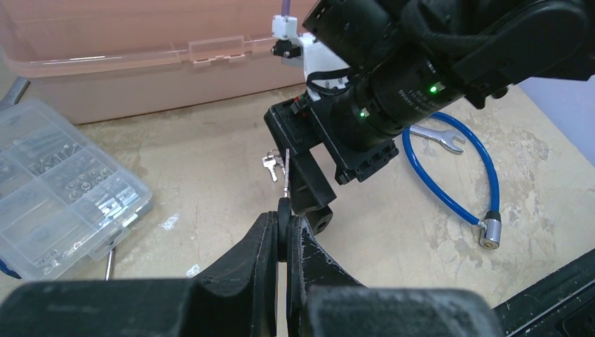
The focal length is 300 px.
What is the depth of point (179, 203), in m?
0.387
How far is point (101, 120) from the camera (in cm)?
41.6
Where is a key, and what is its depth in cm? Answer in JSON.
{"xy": [269, 163], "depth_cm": 44.3}
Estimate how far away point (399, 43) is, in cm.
18.8
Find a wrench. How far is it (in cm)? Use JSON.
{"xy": [445, 137], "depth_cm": 54.1}
